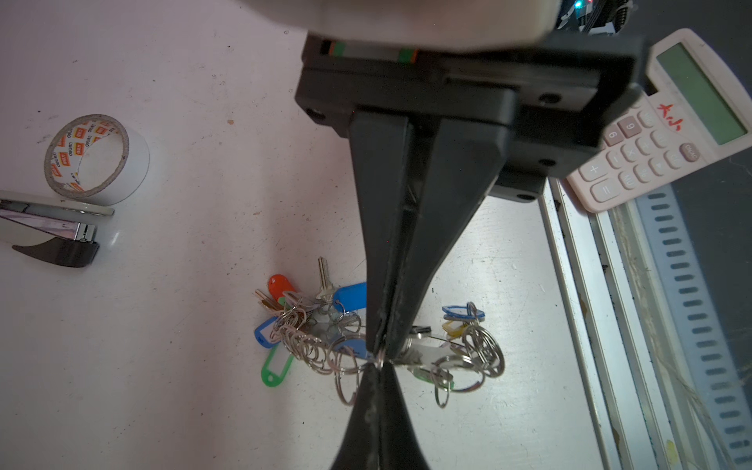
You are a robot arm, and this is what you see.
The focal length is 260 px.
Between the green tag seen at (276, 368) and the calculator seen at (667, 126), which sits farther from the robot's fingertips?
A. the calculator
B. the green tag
A.
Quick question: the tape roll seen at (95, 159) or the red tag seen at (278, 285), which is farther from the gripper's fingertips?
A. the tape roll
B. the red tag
A.
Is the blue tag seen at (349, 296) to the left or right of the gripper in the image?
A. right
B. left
B.
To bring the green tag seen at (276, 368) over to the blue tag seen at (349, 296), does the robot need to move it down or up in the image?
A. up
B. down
A.
